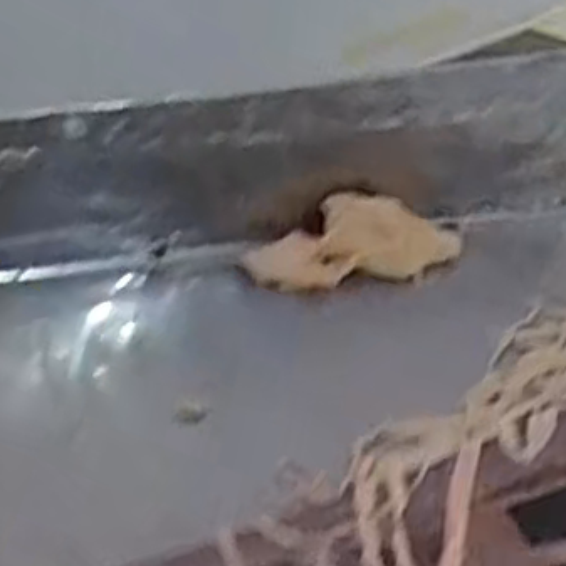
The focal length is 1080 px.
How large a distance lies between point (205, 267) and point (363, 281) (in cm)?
10.4

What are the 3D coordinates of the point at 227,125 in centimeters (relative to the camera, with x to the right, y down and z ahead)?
(-3.4, -9.6, 65.9)

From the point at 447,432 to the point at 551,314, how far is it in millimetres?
143

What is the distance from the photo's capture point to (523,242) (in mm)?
790

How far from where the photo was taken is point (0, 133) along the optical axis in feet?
1.998

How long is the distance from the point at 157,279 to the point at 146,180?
2.78 inches

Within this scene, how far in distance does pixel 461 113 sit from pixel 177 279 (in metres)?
0.225

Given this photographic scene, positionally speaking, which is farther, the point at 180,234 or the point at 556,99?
the point at 556,99

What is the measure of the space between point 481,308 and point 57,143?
0.302m

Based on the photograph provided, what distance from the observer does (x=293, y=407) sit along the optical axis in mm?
703

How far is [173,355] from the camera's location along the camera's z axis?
27.01 inches

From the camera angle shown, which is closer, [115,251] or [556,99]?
[115,251]

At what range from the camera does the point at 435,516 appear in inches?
22.15

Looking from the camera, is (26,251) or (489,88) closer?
(26,251)

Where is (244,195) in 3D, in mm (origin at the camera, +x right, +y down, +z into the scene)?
(-25, -56, 694)

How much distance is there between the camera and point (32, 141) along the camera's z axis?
617mm

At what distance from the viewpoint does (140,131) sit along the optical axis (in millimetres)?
632

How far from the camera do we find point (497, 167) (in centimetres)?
78.0

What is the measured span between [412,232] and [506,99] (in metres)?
0.115

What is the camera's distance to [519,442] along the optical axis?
1.638 ft

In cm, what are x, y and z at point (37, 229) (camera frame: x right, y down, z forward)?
(-14.5, -3.2, 65.0)
